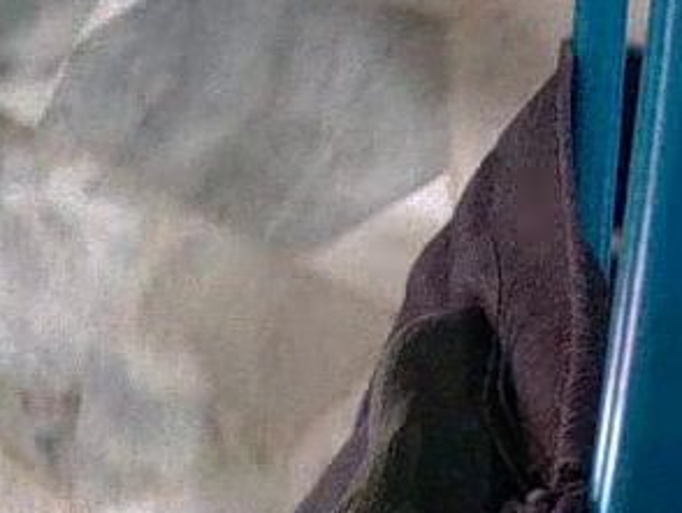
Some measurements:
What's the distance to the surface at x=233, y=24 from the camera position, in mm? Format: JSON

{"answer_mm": 1092}

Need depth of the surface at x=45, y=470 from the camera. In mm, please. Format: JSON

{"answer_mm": 929}

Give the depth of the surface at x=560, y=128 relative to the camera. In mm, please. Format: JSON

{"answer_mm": 106}

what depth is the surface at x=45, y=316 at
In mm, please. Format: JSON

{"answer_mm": 1011}

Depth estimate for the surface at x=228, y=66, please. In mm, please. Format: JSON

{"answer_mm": 1067}

